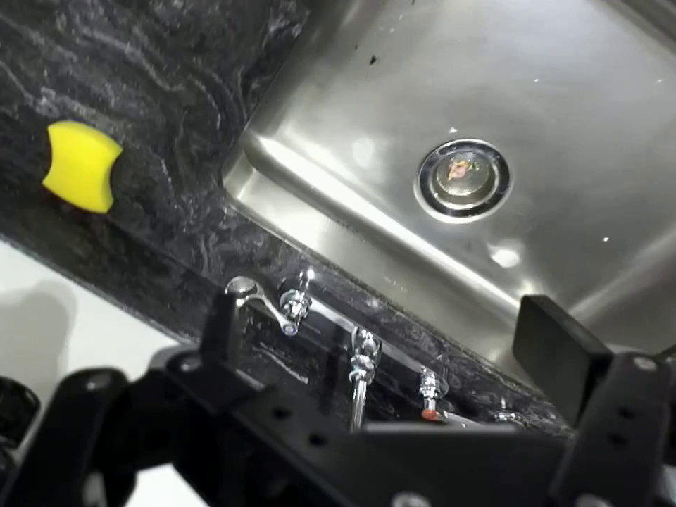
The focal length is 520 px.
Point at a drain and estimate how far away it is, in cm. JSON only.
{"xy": [463, 173], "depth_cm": 66.2}
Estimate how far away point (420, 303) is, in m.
0.665
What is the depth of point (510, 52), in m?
0.554
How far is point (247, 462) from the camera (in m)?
0.094
